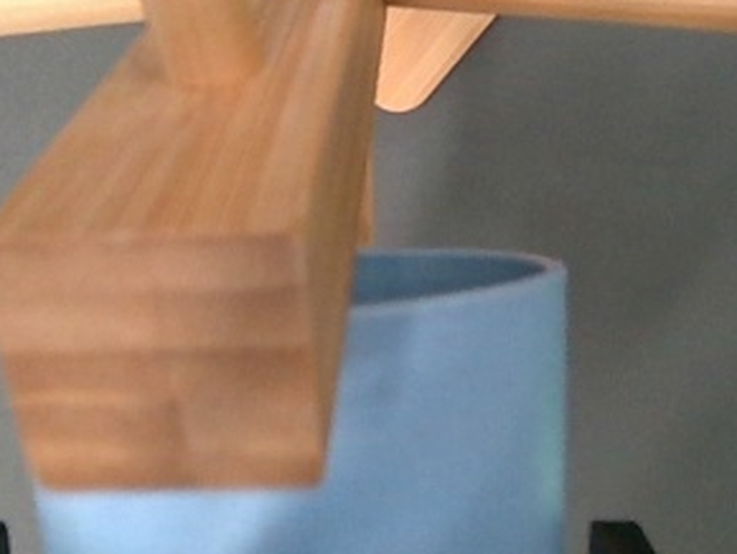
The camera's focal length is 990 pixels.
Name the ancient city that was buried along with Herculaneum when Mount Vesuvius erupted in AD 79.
Pompeii
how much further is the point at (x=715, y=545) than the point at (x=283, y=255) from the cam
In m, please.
0.47 m
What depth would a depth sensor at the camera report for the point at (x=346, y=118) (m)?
0.11 m
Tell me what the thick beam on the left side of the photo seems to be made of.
Light brown wood
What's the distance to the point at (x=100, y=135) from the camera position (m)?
0.09 m
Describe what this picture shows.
A close-up of a wooden structure with a thick beam in front of a blue, open-topped container, against a dark grey background.
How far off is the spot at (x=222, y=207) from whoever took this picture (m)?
0.08 m
